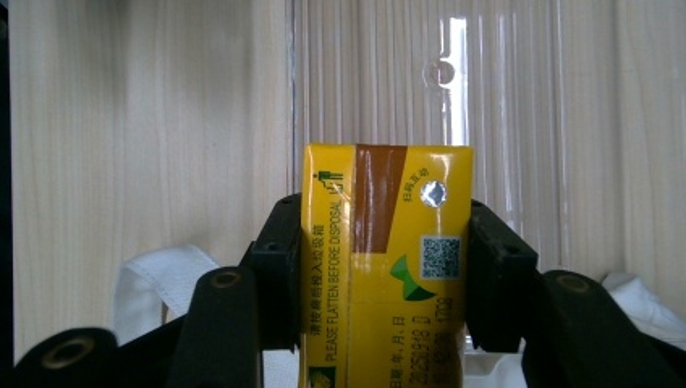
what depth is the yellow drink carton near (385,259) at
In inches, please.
3.2 in
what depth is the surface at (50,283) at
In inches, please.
7.7 in
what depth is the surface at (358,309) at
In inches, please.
3.2 in
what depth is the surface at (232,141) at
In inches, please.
7.9 in
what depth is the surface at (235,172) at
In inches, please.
7.9 in
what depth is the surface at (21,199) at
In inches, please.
7.8 in
